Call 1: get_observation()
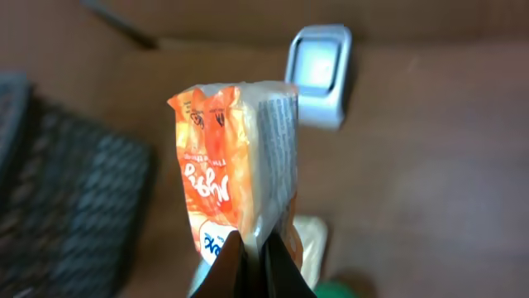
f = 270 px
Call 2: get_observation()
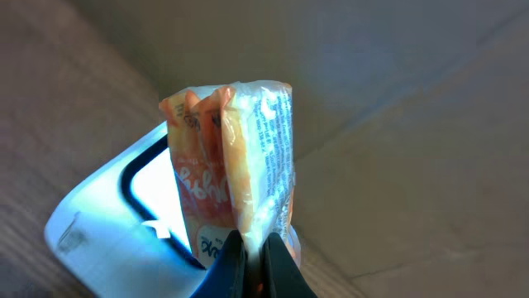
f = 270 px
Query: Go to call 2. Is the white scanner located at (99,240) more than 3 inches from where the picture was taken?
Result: Yes
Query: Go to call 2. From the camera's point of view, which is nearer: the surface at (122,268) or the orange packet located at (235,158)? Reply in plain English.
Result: The orange packet located at (235,158) is closer to the camera.
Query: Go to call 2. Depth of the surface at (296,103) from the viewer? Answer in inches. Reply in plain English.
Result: Around 8.7 inches.
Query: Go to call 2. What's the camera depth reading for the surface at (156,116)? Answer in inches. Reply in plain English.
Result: 9.8 inches.
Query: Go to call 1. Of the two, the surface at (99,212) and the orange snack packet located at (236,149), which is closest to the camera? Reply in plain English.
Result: The orange snack packet located at (236,149) is nearer.
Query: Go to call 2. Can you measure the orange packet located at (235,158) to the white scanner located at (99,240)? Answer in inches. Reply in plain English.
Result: The distance is about 4.2 inches.
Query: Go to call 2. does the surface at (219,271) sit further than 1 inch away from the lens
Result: Yes
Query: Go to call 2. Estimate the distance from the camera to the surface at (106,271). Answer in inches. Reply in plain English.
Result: Looks like 5.8 inches.
